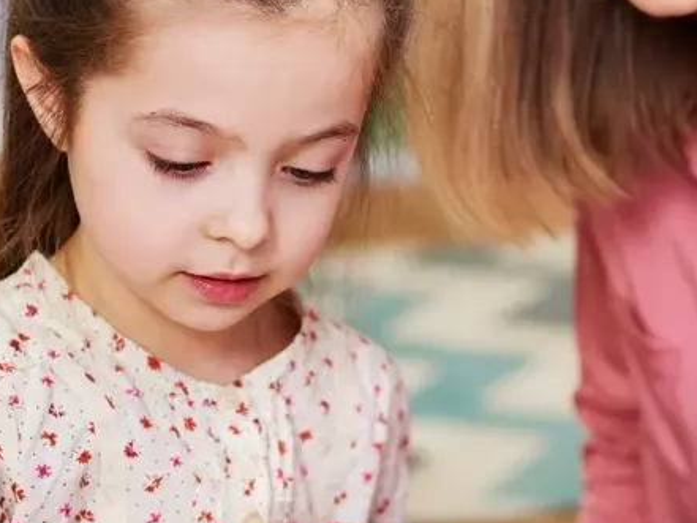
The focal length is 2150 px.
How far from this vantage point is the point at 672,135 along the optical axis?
173 centimetres

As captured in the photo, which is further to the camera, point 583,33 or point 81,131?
point 583,33

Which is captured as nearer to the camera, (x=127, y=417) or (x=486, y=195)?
(x=127, y=417)

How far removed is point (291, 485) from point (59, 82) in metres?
0.31

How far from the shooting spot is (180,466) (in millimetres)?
1400

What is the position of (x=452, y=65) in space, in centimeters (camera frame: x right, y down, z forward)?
(9, -16, 179)

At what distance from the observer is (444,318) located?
14.2 ft

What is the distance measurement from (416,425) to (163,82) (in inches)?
101

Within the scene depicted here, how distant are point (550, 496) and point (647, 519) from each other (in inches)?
62.3

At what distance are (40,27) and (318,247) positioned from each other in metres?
0.22

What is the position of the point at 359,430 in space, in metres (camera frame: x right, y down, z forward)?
(0.01, 0.12, 1.51)

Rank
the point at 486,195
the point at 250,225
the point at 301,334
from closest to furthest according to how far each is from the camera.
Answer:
the point at 250,225
the point at 301,334
the point at 486,195

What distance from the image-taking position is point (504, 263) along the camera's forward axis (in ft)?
15.5

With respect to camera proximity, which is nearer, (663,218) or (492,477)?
(663,218)

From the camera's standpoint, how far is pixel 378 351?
5.07 ft

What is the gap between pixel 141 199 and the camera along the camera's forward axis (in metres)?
1.29

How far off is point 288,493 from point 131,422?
13 centimetres

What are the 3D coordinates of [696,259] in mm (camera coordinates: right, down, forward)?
(280, -2, 1718)

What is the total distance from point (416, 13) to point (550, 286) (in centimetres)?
313

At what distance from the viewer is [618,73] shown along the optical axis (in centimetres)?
173

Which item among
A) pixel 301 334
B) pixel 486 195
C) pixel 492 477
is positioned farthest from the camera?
pixel 492 477

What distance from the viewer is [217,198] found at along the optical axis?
50.2 inches

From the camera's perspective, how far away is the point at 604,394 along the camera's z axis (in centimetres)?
190
